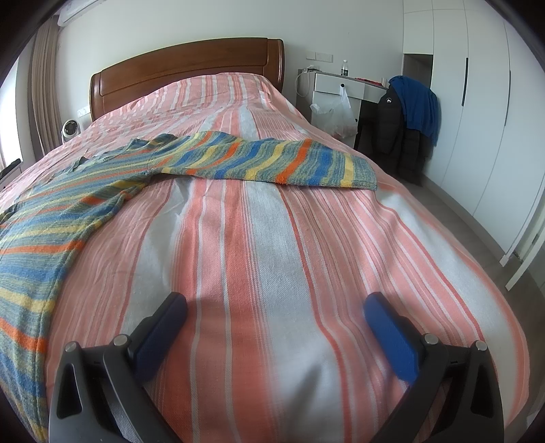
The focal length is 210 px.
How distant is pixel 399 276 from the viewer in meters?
0.108

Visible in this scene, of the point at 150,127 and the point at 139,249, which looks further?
the point at 150,127

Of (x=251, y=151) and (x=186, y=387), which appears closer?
(x=186, y=387)

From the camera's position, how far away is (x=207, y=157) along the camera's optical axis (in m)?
0.224

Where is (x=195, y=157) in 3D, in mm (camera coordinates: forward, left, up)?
(227, 95, 92)

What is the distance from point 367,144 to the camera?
5.172 ft

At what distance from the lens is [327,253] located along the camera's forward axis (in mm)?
117

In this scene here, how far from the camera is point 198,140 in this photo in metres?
0.276

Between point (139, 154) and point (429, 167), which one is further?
point (429, 167)

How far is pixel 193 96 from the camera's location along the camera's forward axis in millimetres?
1035

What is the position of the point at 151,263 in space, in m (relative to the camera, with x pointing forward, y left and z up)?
(0.104, 0.070, -0.016)

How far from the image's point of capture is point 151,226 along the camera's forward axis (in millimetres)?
131

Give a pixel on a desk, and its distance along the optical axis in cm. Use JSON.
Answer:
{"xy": [340, 85], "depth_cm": 114.0}

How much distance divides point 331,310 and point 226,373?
0.056 metres

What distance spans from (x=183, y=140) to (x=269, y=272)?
0.945ft

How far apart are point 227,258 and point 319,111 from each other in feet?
4.556

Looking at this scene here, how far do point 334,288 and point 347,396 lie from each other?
55mm

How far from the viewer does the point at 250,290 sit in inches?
3.87
